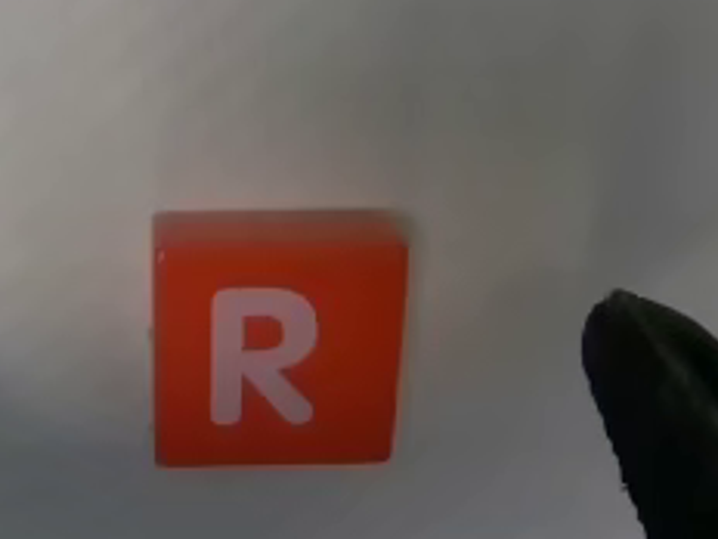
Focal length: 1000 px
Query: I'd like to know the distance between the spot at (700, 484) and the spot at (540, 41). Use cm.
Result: 5.6 cm.
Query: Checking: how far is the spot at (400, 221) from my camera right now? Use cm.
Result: 13.4 cm.
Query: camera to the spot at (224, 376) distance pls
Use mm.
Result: 118 mm.
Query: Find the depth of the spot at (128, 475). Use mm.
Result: 136 mm.
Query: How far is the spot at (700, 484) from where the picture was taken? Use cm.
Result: 10.5 cm.
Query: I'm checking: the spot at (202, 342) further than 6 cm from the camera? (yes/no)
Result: Yes.
